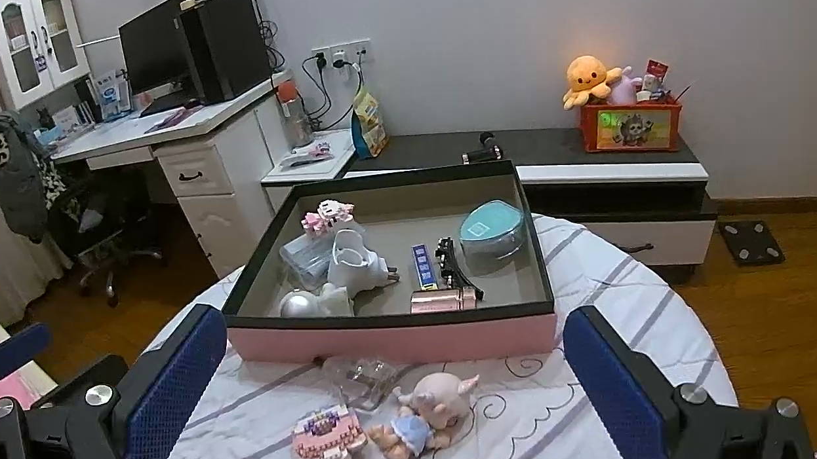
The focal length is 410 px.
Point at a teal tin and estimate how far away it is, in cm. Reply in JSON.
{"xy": [492, 238], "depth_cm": 37.5}
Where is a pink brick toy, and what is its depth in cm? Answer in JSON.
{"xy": [328, 216], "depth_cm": 41.8}
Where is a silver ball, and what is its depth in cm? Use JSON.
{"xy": [299, 304], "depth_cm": 33.1}
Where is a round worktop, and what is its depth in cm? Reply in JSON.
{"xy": [630, 310], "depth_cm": 29.4}
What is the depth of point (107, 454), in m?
0.046
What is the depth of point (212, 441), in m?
0.261
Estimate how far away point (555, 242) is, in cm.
39.4
